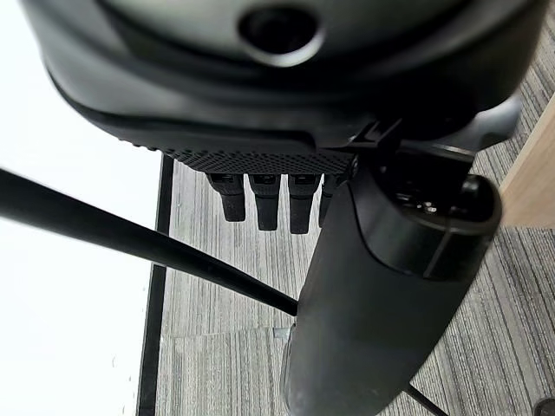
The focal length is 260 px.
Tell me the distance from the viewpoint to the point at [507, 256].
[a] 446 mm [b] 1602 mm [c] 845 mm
[a] 446 mm
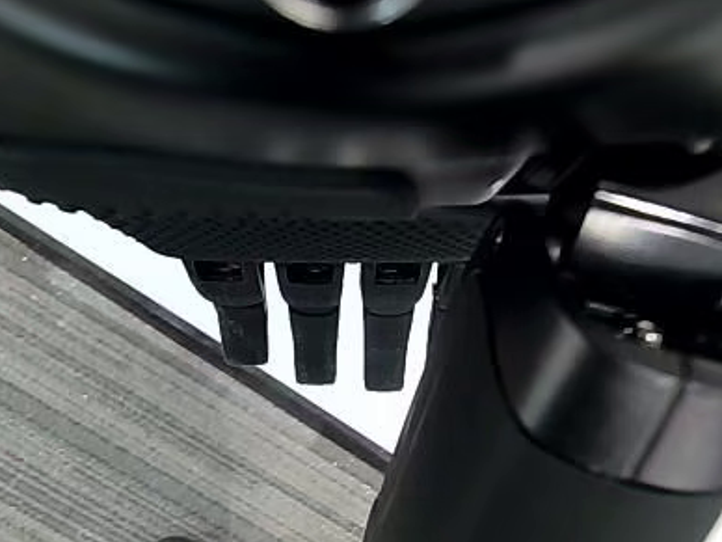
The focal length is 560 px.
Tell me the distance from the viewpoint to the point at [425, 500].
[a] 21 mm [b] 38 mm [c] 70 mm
[c] 70 mm
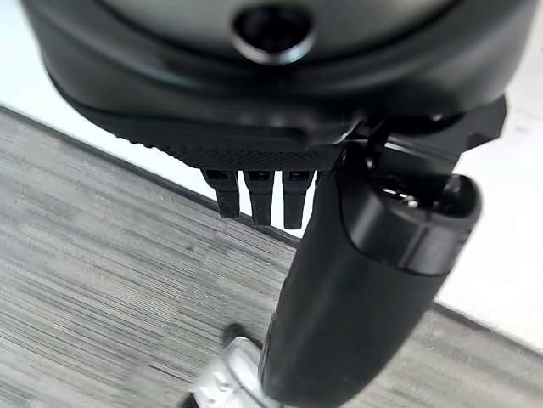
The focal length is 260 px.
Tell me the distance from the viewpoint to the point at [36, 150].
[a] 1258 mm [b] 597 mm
[b] 597 mm
